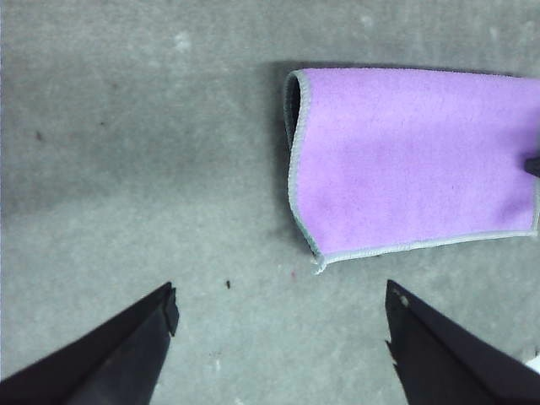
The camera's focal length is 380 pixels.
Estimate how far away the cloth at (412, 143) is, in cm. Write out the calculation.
Actual size ≈ 12.6 cm
Edge pixels: (410, 68), (415, 248)
Size in pixels = √((415 - 410)² + (248 - 68)²) = 180 px
Distance = focal length · actual size / size in pixels = 380 · 12.6 / 180 = 26.6 cm
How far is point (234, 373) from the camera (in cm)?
23.5
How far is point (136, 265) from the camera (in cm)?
20.7
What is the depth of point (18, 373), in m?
0.075
